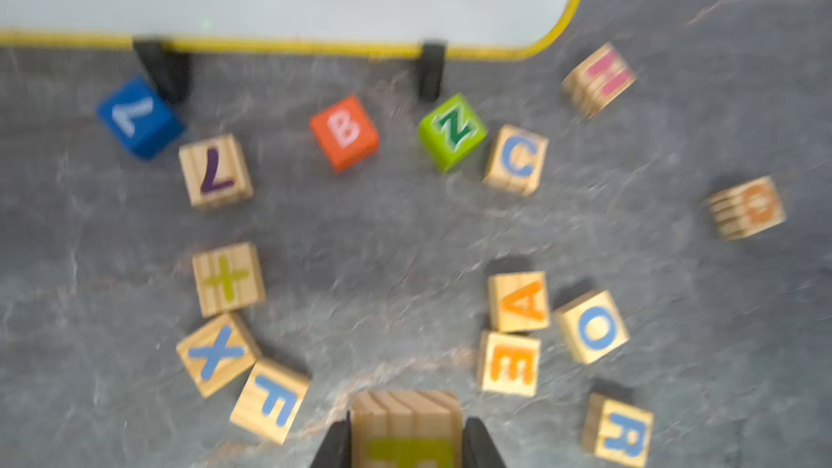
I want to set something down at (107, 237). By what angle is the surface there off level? 0°
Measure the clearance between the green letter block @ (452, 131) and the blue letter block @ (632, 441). 15.9 cm
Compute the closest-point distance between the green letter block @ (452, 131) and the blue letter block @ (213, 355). 14.3 cm
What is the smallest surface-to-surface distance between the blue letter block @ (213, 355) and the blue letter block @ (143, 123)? 9.9 cm
